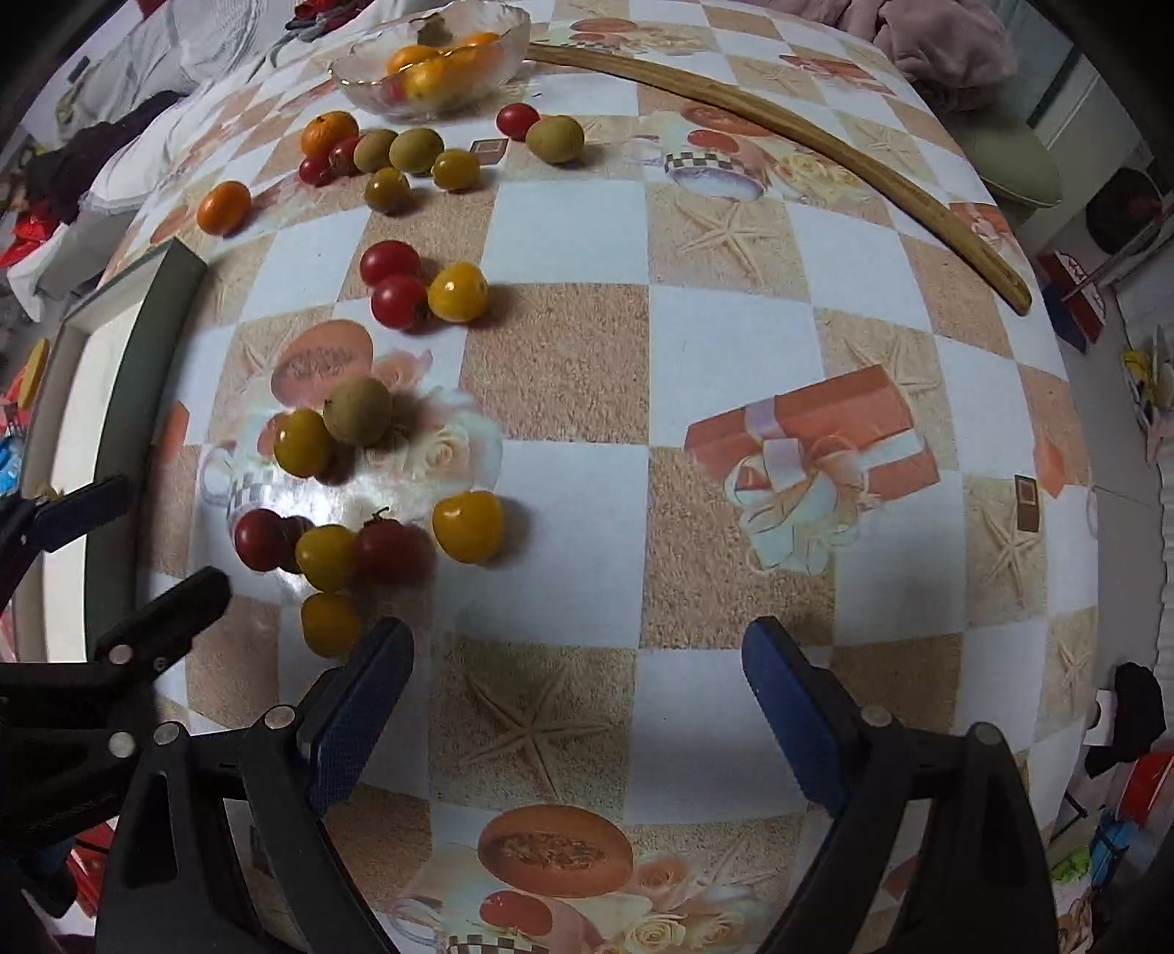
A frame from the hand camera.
Prompt: Please work out how wide the yellow tomato at [467, 521] is.
Response: Around 21 mm across.

